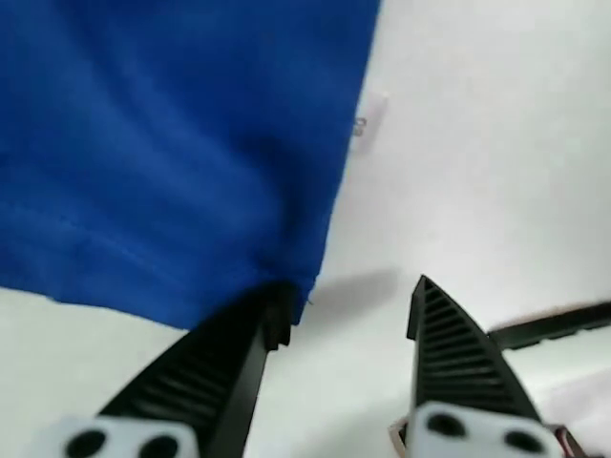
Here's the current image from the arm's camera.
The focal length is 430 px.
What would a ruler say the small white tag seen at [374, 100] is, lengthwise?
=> About 0.016 m, I think.
